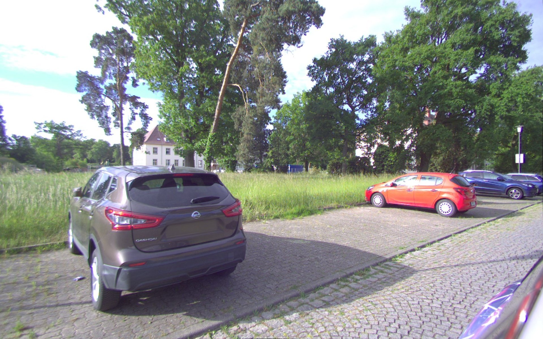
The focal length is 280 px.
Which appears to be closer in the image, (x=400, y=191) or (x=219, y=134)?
(x=400, y=191)

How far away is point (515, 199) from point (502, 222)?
29.1 feet

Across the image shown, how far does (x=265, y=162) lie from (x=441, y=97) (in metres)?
31.1

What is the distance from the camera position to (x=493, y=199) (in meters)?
15.1

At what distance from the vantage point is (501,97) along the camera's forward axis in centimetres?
3241

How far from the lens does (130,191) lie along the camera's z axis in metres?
3.03

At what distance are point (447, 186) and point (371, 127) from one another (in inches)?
883

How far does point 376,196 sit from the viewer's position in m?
11.7

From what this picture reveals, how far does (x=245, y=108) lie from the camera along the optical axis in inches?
1038

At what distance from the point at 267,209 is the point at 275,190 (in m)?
1.14

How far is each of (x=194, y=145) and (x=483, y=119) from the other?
3444cm

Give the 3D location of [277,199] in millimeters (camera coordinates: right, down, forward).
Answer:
(353, 1143, 9898)

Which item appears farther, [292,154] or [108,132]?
[292,154]

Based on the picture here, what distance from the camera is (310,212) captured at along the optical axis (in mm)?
9691

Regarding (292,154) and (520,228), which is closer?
(520,228)

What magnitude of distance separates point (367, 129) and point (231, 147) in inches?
584

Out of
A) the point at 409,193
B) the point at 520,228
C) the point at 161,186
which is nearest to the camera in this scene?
the point at 161,186

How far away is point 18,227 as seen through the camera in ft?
19.0

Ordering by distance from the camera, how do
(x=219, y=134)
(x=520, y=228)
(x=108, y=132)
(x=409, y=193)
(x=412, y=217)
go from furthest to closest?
(x=108, y=132), (x=219, y=134), (x=409, y=193), (x=412, y=217), (x=520, y=228)

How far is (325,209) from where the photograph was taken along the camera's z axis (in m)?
10.5

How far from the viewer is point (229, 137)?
31521 millimetres

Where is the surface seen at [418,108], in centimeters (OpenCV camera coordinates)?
(2266, -841, 4207)

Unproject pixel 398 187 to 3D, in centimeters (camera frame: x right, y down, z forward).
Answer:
(509, 80, 1096)
